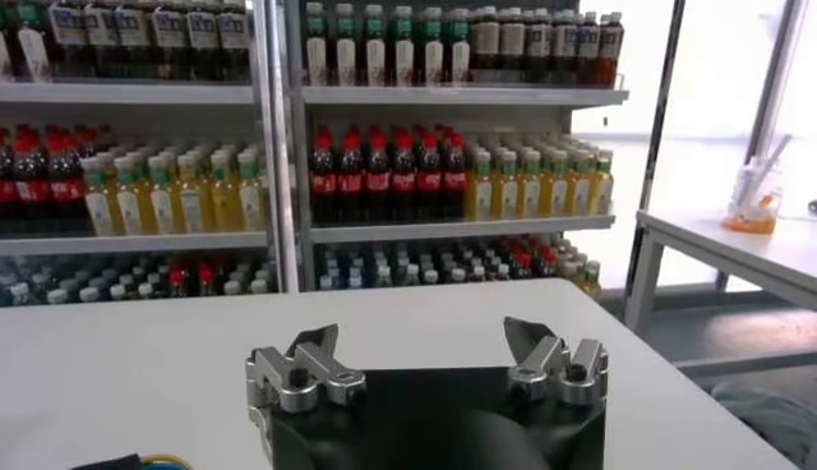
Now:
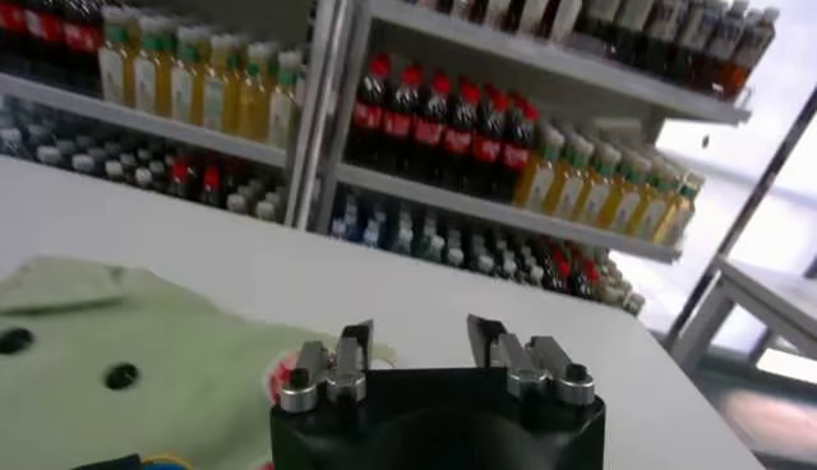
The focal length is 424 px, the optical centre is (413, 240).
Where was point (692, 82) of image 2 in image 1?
[575, 81]
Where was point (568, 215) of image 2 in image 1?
[513, 214]
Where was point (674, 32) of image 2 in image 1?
[548, 48]
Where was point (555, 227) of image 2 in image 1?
[507, 227]
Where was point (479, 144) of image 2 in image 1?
[422, 179]
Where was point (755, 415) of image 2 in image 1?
[734, 333]
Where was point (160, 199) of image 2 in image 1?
[195, 301]
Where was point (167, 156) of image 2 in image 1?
[160, 266]
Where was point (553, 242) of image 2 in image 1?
[511, 239]
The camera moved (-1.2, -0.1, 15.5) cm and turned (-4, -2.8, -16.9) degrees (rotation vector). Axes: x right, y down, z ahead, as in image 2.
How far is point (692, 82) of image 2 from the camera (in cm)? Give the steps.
In image 1: (575, 81)
Lens distortion: small
Corrected for the turn = (575, 81) rotated by (4, 2.8, 16.9) degrees = (649, 103)
Parallax in x = 649 - 692 = -43 px
Pixels from centre = 649 - 413 = 236 px
Depth = (focal length * move right - pixels from centre * move ahead) / parallax = (424 * (-1.2) - 236 * 15.5) / (-43) = (-508.8 - 3658) / (-43) = -4166.8 / (-43) = 96.9 cm
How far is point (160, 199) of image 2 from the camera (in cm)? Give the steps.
In image 1: (195, 301)
Lens distortion: small
Corrected for the turn = (195, 301) rotated by (4, 2.8, 16.9) degrees = (217, 209)
Parallax in x = 217 - 160 = 57 px
Pixels from centre = 217 - 413 = -196 px
Depth = (focal length * move right - pixels from centre * move ahead) / parallax = (424 * (-1.2) - (-196) * 15.5) / 57 = (-508.8 - (-3038)) / 57 = 2529.2 / 57 = 44.4 cm
